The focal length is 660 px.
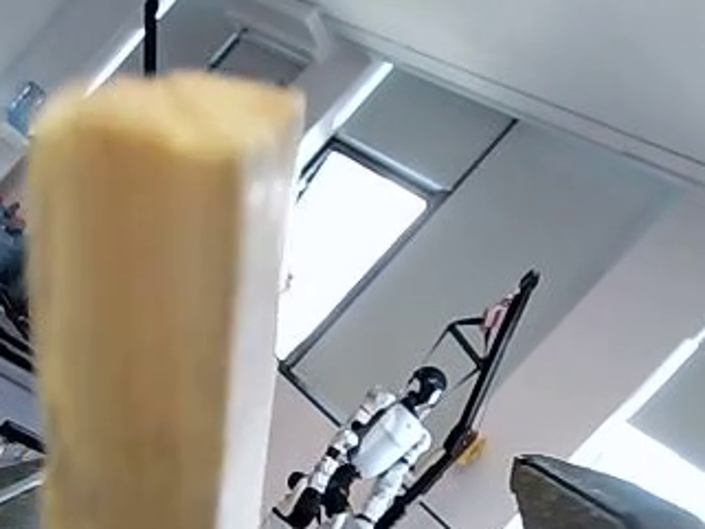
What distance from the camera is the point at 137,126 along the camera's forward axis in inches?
2.78

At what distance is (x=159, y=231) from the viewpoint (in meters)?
0.07

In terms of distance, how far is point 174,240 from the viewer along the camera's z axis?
7.2 centimetres

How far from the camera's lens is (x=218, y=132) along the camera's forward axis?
0.07 metres

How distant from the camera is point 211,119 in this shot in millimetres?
72

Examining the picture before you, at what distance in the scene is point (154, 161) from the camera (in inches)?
2.80
